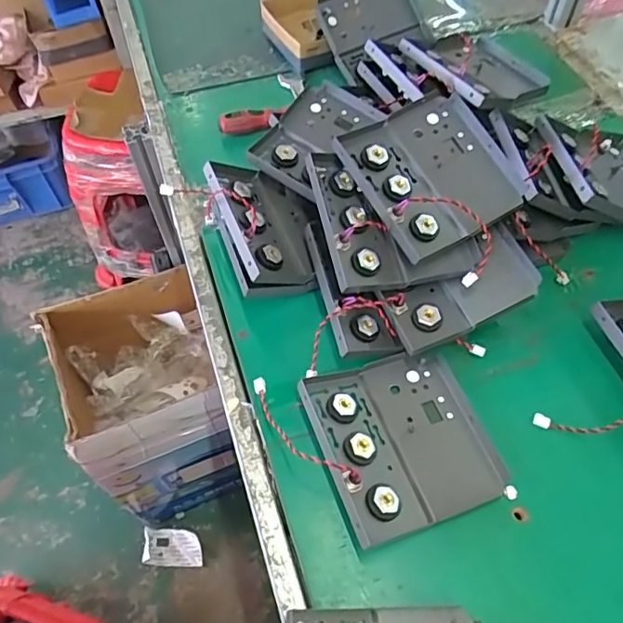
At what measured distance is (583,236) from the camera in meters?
0.638

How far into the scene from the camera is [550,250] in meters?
0.620

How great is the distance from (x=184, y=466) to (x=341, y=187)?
0.687 meters

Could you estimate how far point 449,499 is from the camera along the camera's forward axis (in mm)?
468

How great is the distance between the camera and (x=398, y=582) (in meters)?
0.454

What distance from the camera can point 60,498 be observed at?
1.233m

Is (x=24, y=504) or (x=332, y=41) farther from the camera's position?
(x=24, y=504)

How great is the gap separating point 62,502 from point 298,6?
1126 mm

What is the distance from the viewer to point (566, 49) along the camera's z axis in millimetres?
852

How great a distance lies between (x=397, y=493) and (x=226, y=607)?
2.709 ft

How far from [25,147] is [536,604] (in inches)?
67.33

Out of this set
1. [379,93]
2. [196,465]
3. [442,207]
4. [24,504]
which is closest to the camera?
[442,207]

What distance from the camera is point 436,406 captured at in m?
0.531

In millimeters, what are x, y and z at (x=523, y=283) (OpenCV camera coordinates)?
(213, -28, 546)

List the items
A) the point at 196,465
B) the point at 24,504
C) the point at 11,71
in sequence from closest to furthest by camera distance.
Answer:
the point at 196,465, the point at 24,504, the point at 11,71

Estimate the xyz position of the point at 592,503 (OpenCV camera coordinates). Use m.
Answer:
(0.250, 0.170, 0.483)

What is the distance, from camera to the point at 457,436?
51.3 centimetres

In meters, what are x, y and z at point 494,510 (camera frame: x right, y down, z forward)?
(0.163, 0.178, 0.487)

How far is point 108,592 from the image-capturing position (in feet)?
3.701

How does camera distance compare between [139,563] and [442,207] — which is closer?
[442,207]

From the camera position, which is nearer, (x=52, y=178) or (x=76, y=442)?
(x=76, y=442)

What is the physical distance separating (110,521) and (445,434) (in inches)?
39.07

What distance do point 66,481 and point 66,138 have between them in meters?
0.772
